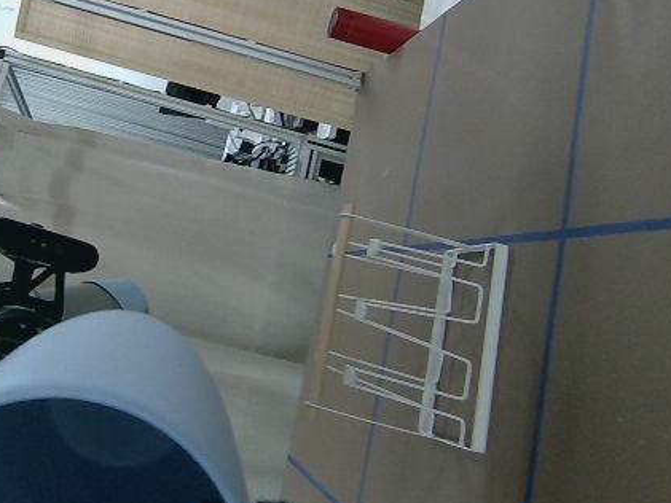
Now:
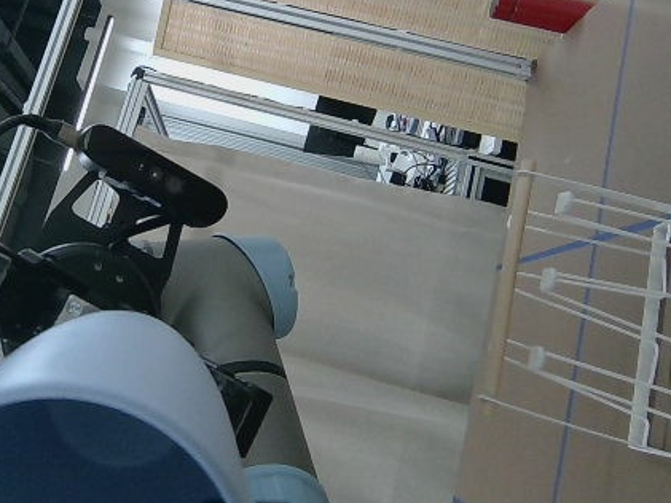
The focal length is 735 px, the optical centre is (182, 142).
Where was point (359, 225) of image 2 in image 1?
[210, 204]
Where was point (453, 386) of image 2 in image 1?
[288, 346]
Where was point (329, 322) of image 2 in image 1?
[181, 294]
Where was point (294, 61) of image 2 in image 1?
[152, 51]
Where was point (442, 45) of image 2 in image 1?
[286, 57]
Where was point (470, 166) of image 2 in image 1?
[309, 150]
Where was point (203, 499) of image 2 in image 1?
on the gripper
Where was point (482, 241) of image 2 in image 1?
[316, 217]
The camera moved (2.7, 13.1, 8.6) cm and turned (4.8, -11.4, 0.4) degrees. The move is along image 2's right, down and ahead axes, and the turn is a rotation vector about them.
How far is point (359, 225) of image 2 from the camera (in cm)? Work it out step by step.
In image 1: (210, 204)
Lens distortion: small
Corrected for the turn = (210, 204) rotated by (-4.8, 11.4, -0.4) degrees = (361, 269)
Shift in y = 269 - 225 = 44 px
Pixels from centre = 269 - 142 = 127 px
Depth = (focal length * move down - pixels from centre * move ahead) / shift = (735 * 13.1 - 127 * 8.6) / 44 = (9628.5 - 1092.2) / 44 = 8536.3 / 44 = 194.0 cm
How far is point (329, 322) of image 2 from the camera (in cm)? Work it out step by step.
In image 1: (181, 294)
Lens distortion: small
Corrected for the turn = (181, 294) rotated by (-4.8, 11.4, -0.4) degrees = (332, 363)
Shift in y = 363 - 322 = 41 px
Pixels from centre = 363 - 142 = 221 px
Depth = (focal length * move down - pixels from centre * move ahead) / shift = (735 * 13.1 - 221 * 8.6) / 41 = (9628.5 - 1900.6) / 41 = 7727.9 / 41 = 188.5 cm
